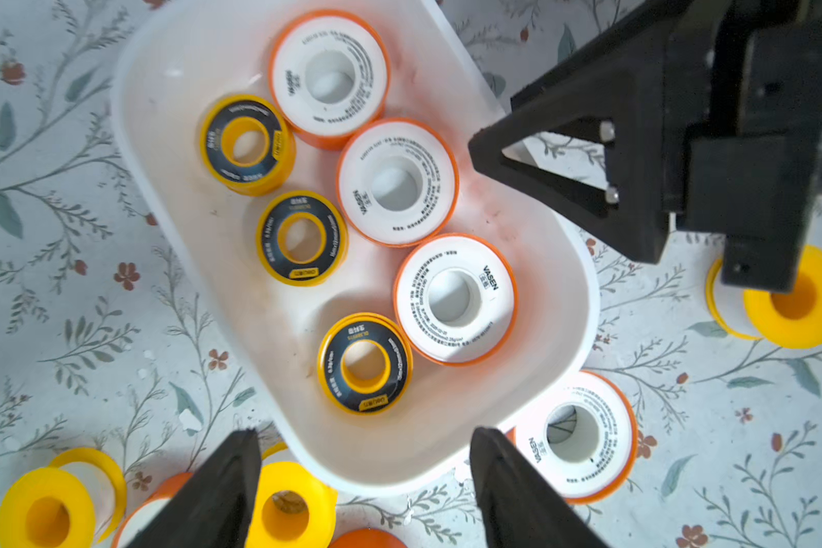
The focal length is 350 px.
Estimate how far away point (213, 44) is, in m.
0.19
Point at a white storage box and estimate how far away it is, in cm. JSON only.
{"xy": [197, 56], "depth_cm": 19.4}
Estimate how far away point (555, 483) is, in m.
0.20
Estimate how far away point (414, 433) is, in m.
0.19
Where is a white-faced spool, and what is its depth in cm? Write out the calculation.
Position in the image: (395, 174)
Edges: (337, 182), (458, 182)
Size in pixels = 458 - 337 = 121 px
Physical size: about 7.2 cm
Depth = focal length * physical size / size in pixels = 350 * 7.2 / 121 = 20.8 cm
